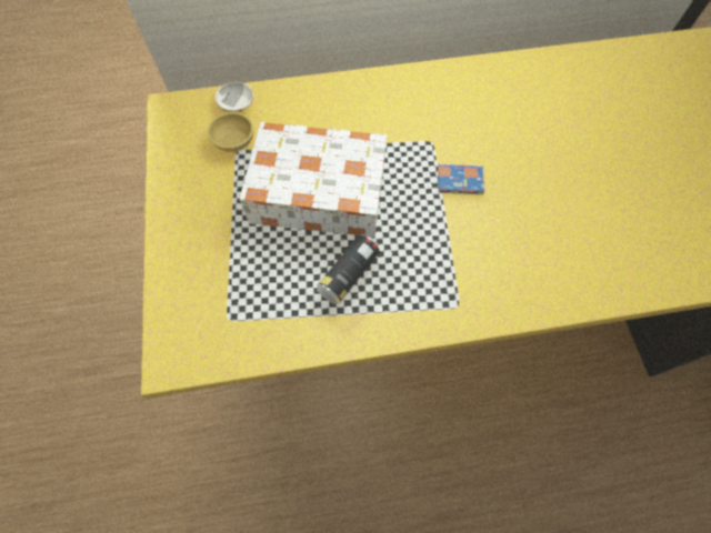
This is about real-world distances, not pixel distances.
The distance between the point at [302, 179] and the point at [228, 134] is 26.1 cm.
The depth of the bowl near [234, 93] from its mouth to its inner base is 2.2 cm.
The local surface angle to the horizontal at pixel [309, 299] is 0°.
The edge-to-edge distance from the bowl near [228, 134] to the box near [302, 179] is 2.9 cm.
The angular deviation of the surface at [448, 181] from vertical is 90°.
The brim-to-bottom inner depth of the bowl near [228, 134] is 3.2 cm.
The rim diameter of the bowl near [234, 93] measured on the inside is 7.9 cm.
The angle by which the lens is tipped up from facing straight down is 25°.
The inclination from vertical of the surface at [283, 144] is 90°.
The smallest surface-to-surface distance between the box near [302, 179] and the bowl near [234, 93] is 11.1 cm.
